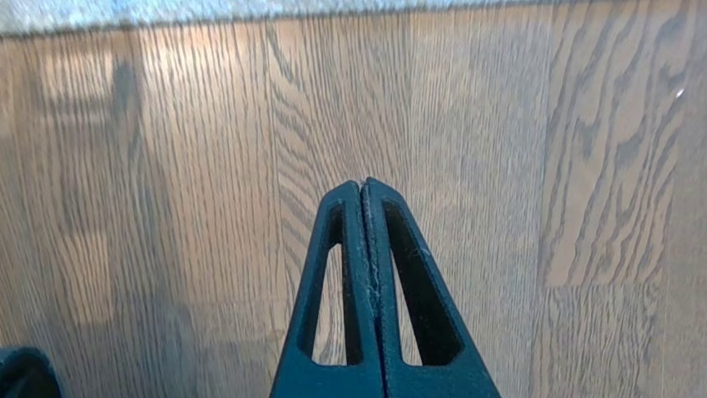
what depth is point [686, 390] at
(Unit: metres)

0.570 m

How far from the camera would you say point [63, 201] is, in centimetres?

49.0 cm

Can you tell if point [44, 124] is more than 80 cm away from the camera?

No

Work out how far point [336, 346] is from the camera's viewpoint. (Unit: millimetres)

533 mm

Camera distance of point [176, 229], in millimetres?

502 mm

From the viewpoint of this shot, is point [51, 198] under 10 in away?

No

